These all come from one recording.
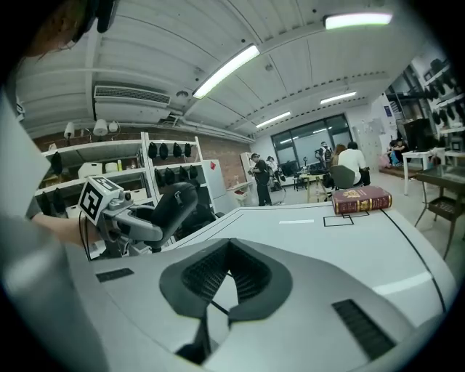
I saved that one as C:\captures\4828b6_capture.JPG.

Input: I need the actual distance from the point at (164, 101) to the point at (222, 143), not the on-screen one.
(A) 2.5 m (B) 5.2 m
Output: (A)
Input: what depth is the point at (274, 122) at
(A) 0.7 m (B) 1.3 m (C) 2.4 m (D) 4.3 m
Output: (D)
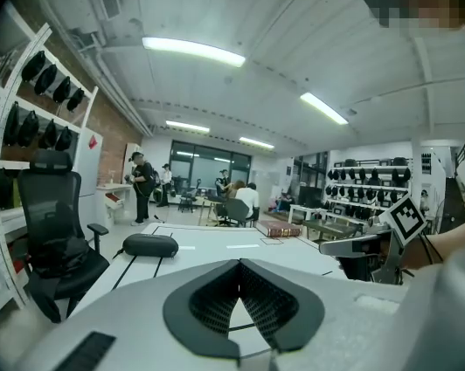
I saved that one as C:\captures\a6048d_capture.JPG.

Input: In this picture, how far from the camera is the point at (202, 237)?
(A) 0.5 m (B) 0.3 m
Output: (A)
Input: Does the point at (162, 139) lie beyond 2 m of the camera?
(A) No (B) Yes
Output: (B)
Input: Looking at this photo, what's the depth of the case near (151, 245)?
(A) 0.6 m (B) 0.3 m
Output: (B)
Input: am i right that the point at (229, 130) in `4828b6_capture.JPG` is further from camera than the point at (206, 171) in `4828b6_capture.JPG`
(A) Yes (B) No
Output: (A)
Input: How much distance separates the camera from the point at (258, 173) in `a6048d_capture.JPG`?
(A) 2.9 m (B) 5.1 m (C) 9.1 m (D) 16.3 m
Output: (B)
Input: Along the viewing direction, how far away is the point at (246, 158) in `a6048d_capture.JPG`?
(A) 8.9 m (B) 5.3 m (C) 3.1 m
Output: (B)
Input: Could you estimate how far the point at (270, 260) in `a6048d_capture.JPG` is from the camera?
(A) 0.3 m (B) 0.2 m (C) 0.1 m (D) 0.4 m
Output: (D)
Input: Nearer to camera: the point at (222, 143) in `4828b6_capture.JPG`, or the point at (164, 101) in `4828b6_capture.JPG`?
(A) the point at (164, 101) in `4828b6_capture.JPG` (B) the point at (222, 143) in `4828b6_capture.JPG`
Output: (A)
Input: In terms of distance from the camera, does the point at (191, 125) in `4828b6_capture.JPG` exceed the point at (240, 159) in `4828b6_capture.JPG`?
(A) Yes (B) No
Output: (B)
